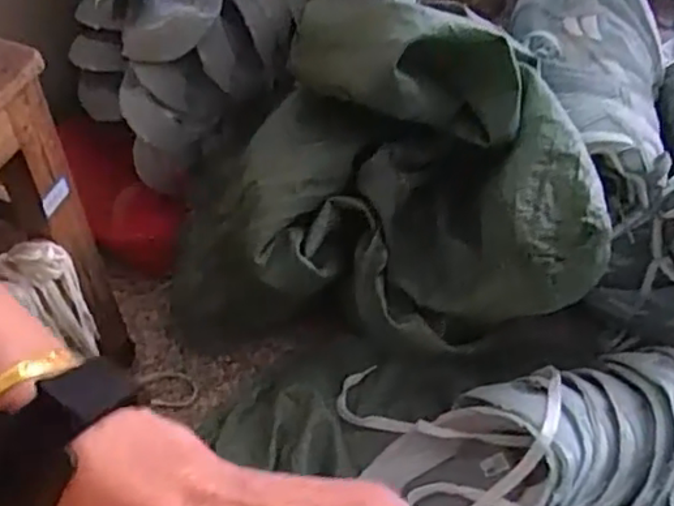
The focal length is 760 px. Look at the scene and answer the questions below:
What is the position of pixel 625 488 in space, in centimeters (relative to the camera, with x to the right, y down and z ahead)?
(28.3, 23.1, 73.7)

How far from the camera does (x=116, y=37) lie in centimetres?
110.3

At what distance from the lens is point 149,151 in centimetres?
96.7

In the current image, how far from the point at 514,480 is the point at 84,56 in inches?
33.11

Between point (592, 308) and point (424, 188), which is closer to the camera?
point (424, 188)

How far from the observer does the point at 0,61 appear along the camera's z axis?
0.602 m

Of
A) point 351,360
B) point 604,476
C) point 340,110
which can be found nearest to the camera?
point 604,476

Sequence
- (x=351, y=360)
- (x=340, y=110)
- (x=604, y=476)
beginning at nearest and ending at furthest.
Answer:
(x=604, y=476) < (x=340, y=110) < (x=351, y=360)

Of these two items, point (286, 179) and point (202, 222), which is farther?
point (202, 222)

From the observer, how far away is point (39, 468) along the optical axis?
0.264m

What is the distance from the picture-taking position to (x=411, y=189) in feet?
2.763

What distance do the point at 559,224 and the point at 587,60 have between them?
0.279 metres

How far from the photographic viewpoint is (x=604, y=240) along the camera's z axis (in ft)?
2.218

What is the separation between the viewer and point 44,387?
10.07 inches

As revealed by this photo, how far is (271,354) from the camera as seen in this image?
0.928 metres

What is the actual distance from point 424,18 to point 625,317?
417 mm

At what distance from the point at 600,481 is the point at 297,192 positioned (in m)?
0.419

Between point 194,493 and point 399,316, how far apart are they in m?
0.593

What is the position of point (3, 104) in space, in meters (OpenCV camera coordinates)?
(-0.253, -0.112, 0.582)

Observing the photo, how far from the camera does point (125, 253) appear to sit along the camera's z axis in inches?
40.73

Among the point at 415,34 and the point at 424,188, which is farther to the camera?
the point at 424,188

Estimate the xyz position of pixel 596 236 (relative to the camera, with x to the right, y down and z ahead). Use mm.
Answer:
(231, -14, 672)

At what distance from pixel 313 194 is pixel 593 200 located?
287 mm
